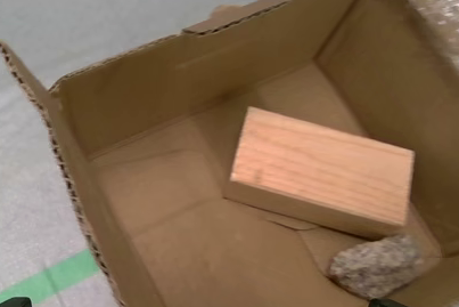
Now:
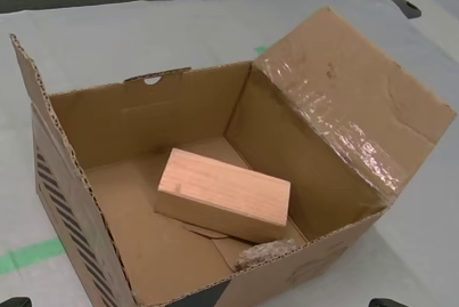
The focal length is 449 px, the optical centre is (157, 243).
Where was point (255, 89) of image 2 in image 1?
[377, 5]
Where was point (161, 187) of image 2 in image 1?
[234, 176]
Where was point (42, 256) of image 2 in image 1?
[85, 271]
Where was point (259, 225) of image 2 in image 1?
[366, 222]
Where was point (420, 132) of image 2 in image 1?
out of view
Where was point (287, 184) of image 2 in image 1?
[409, 155]
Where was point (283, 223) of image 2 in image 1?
[401, 221]
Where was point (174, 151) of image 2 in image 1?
[251, 112]
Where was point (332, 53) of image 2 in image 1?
out of view
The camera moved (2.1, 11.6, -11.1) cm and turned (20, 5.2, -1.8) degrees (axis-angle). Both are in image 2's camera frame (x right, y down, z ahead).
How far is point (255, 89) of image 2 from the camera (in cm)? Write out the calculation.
Match in image 1: (377, 5)
Lens distortion: small
Without the rotation = (377, 5) rotated by (-20, -5.2, 1.8) degrees = (313, 191)
Parallax in y = 191 - 89 = 102 px
Pixels from centre = 191 - 243 = -52 px
Depth = (focal length * move down - pixels from centre * move ahead) / parallax = (449 * 11.6 - (-52) * (-11.1)) / 102 = (5208.4 - 577.2) / 102 = 4631.2 / 102 = 45.4 cm
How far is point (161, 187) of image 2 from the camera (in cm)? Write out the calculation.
Match in image 1: (234, 176)
Lens distortion: small
Without the rotation = (234, 176) rotated by (-20, -5.2, 1.8) degrees = (192, 336)
Parallax in y = 336 - 187 = 149 px
Pixels from centre = 336 - 243 = 93 px
Depth = (focal length * move down - pixels from centre * move ahead) / parallax = (449 * 11.6 - 93 * (-11.1)) / 149 = (5208.4 - (-1032.3)) / 149 = 6240.7 / 149 = 41.9 cm
